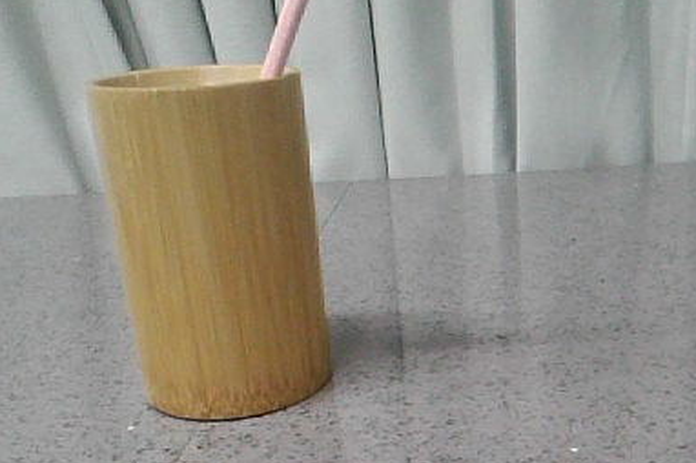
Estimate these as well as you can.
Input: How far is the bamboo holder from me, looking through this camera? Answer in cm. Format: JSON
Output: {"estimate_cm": 32.0}
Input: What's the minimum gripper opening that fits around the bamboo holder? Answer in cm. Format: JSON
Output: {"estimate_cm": 7.6}
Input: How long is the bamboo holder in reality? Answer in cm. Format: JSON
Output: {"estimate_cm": 14.9}
